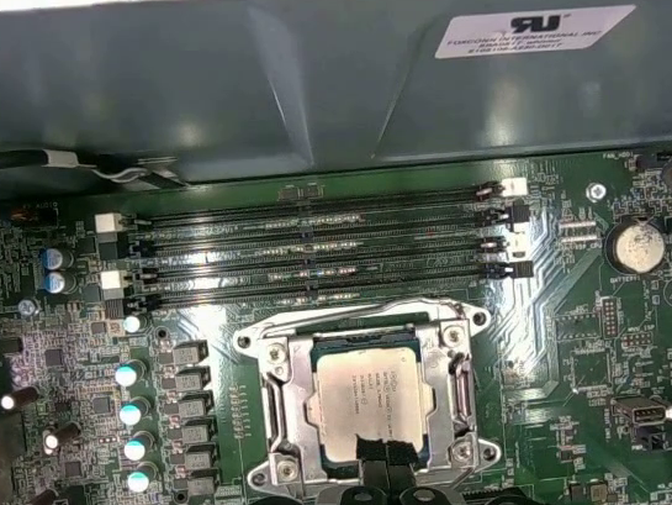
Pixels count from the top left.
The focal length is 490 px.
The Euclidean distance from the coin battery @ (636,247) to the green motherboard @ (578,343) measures 45mm.
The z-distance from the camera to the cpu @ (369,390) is 188mm.
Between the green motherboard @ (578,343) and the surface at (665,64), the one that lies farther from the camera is the green motherboard @ (578,343).
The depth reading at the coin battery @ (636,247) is 191mm.
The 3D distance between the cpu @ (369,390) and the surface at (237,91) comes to 126mm.
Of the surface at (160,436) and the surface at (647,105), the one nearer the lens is the surface at (647,105).
